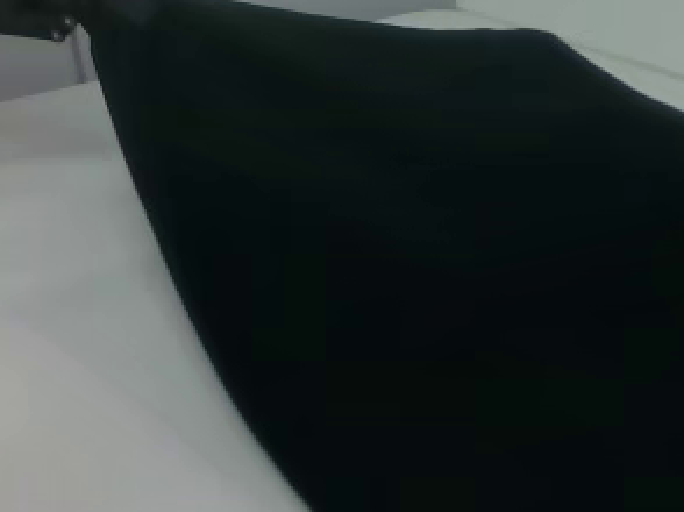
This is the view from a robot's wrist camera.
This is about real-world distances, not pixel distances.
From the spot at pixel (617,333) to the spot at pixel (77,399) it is 16 cm.
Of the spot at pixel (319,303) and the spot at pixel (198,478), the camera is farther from the spot at pixel (319,303).
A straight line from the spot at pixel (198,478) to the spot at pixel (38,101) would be 41 cm long.
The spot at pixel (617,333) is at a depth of 43 cm.
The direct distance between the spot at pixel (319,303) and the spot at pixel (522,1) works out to 43 cm.
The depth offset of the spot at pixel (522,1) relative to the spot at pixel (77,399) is 40 cm.
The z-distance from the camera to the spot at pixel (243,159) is 57 cm.
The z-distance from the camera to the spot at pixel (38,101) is 76 cm.
